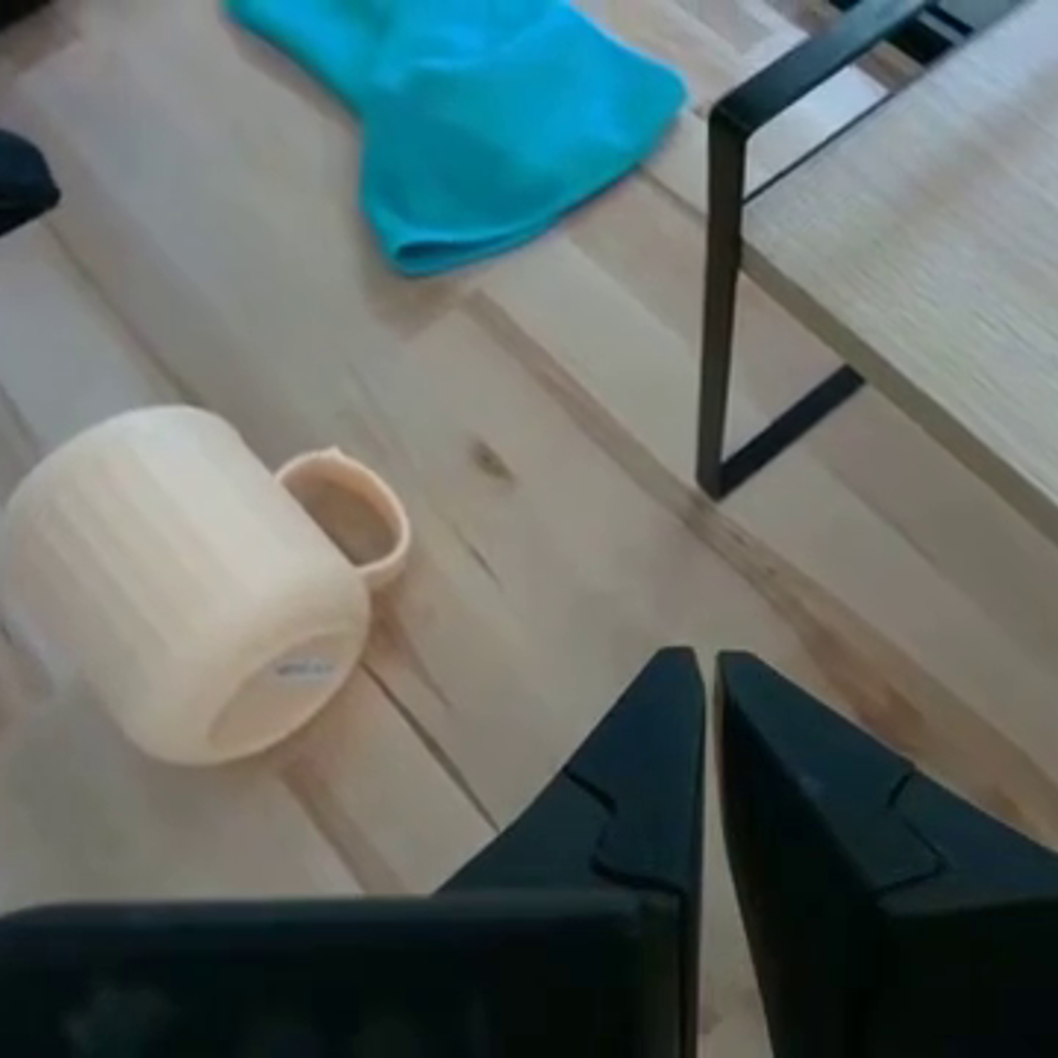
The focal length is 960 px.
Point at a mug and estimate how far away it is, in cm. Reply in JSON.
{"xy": [174, 568], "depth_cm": 27.0}
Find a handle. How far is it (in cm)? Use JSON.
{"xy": [324, 465], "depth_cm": 35.8}
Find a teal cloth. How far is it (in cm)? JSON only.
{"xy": [512, 113], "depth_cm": 41.0}
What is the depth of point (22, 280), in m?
0.42
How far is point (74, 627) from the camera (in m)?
0.28
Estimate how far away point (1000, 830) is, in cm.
6.8
